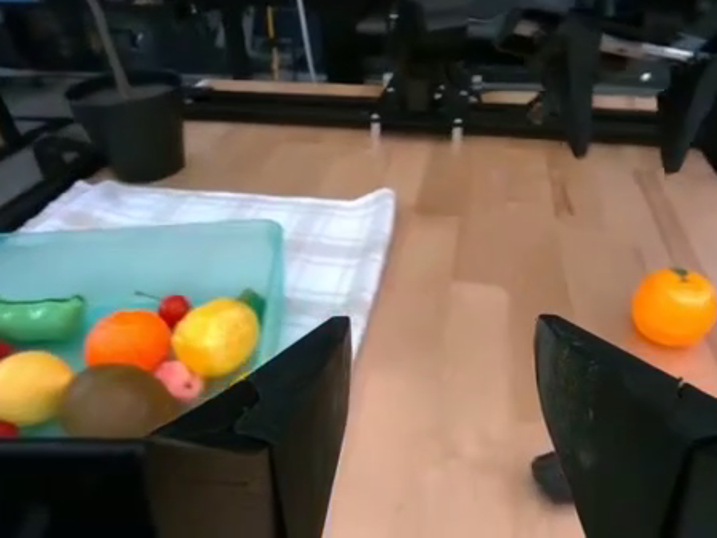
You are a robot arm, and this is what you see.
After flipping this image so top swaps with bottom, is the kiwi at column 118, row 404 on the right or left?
left
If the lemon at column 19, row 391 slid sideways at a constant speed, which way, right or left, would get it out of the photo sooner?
left
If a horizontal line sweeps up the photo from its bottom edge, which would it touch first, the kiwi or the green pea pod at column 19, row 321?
the kiwi
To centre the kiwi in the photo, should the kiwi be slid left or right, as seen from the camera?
right
